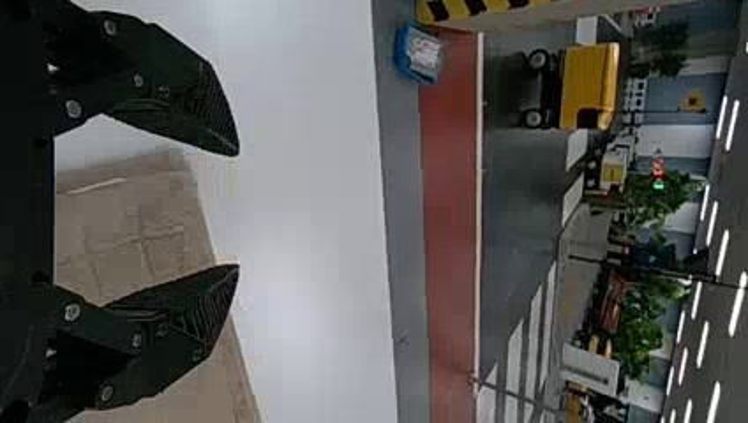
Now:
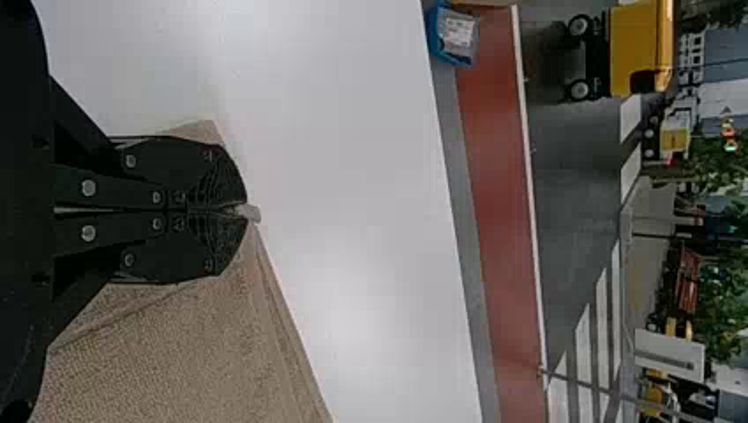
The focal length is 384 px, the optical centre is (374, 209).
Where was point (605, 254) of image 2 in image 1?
[543, 273]
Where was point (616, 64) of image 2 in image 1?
[566, 99]
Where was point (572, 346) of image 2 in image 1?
[504, 357]
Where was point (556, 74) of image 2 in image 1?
[513, 101]
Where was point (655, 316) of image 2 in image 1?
[582, 333]
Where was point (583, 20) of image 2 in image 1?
[542, 54]
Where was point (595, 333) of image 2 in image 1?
[526, 347]
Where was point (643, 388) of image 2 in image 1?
[563, 400]
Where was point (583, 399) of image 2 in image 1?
[509, 408]
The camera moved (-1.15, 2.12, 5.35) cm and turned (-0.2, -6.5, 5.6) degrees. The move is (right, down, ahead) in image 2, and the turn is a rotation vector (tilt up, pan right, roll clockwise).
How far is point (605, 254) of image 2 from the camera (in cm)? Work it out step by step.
Match in image 1: (543, 273)
Lens distortion: small
Without the rotation = (543, 273) rotated by (0.2, 6.5, -5.6) degrees = (604, 255)
Parallax in x = 604 - 605 = -1 px, too small to triangulate
Depth by eye ≈ 518.7 cm
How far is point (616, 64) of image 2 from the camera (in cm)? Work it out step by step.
Match in image 1: (566, 99)
Lens distortion: small
Without the rotation = (566, 99) rotated by (0.2, 6.5, -5.6) degrees = (611, 69)
Parallax in x = 611 - 616 = -5 px, too small to triangulate
Depth by eye ≈ 314.6 cm
